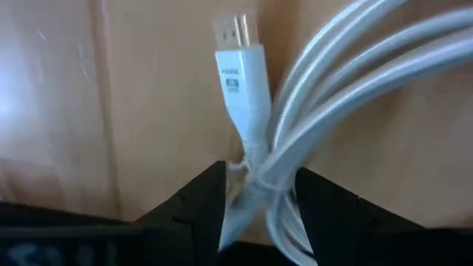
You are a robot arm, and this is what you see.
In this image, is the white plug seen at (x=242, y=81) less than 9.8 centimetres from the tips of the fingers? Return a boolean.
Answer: True
